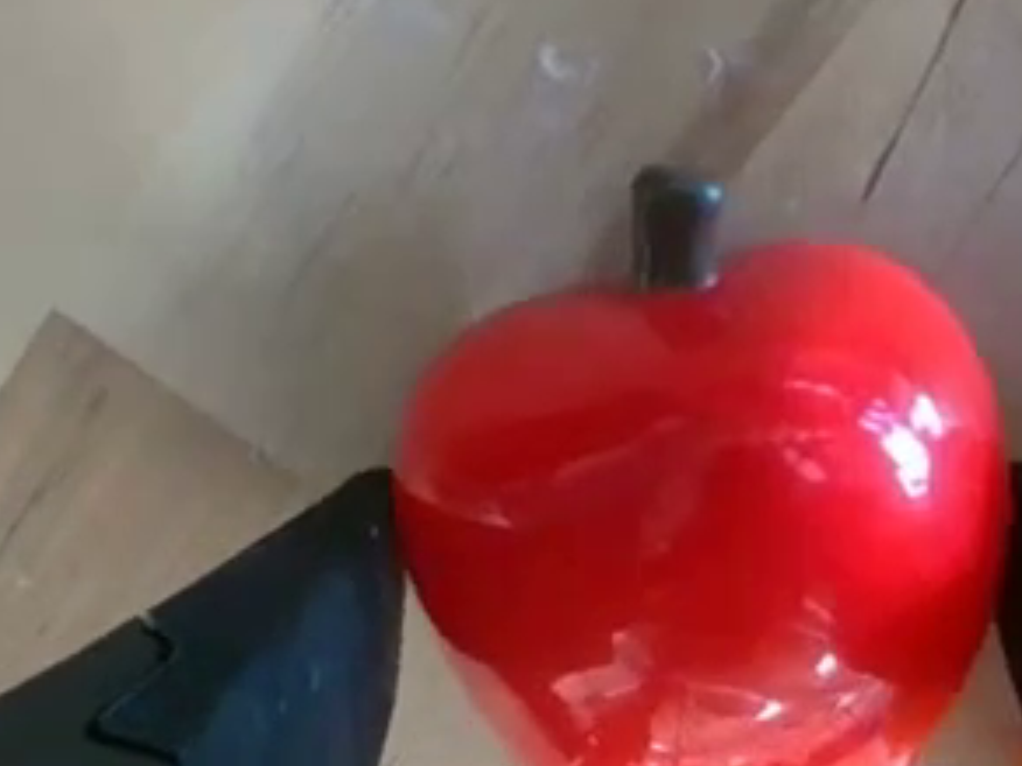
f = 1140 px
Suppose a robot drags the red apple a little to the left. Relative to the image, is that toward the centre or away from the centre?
Toward the centre
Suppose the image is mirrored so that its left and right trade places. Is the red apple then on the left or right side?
Left
